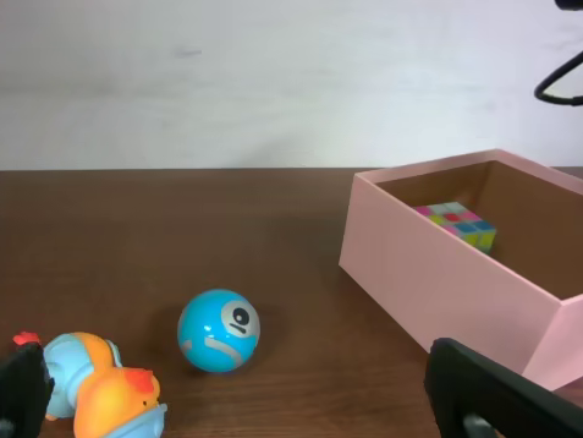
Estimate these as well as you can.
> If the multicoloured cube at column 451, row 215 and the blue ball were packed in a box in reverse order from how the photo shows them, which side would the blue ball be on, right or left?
right
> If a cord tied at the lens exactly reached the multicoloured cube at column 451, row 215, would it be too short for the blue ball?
no
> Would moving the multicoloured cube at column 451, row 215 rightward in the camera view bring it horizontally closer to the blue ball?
no
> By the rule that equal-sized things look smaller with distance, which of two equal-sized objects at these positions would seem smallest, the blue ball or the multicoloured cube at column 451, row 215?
the multicoloured cube
